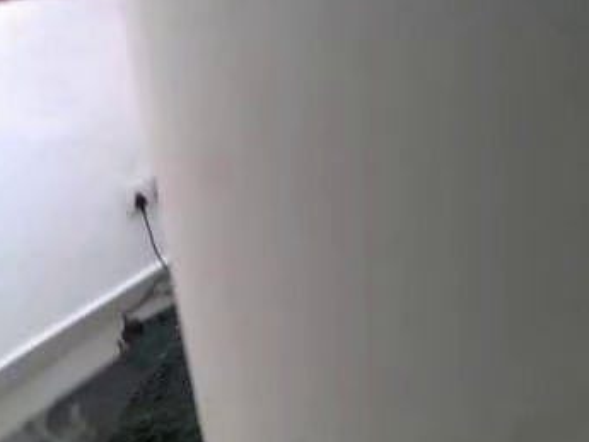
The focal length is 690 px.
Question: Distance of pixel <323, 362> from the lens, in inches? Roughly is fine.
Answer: Its depth is about 2 inches.

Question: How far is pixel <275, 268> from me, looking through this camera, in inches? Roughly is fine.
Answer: 2 inches from the camera.

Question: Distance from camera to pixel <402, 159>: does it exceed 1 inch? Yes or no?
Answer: Yes.

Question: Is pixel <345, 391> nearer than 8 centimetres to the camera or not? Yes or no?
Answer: Yes.

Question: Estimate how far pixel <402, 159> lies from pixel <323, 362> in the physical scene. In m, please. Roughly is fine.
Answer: About 0.02 metres, straight-line.

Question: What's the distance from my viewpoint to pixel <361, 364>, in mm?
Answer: It's about 55 millimetres away.

